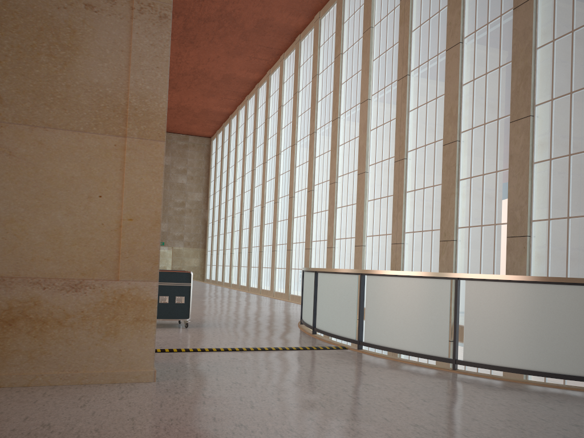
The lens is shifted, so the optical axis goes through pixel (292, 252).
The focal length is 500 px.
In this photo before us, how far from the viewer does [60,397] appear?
631 centimetres

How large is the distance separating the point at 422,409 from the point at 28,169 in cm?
612

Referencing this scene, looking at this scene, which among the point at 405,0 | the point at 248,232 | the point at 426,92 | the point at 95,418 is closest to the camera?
the point at 95,418

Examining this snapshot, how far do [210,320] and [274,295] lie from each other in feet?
67.1

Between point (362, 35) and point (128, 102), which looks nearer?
point (128, 102)

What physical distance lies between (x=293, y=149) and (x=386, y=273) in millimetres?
24470

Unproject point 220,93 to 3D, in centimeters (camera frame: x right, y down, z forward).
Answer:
(-644, -1441, 4579)

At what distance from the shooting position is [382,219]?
2248 centimetres

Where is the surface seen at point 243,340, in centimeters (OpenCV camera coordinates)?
(-114, 207, 1176)

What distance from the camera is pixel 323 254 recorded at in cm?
2844

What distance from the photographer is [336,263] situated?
26.8 m

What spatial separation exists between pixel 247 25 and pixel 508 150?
22.8 m

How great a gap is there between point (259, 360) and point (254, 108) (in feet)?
124

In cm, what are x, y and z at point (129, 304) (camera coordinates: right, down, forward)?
(-233, 76, 725)

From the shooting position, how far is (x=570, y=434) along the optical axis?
565 cm

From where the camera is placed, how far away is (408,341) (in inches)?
389

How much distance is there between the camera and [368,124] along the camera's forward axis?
78.9 feet

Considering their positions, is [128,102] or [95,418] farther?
[128,102]

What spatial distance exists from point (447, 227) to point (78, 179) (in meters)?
13.8

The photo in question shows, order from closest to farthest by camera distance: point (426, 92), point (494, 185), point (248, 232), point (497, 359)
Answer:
point (497, 359) < point (494, 185) < point (426, 92) < point (248, 232)

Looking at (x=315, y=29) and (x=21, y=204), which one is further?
(x=315, y=29)

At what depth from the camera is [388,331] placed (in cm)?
1028

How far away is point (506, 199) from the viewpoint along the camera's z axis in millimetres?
15564
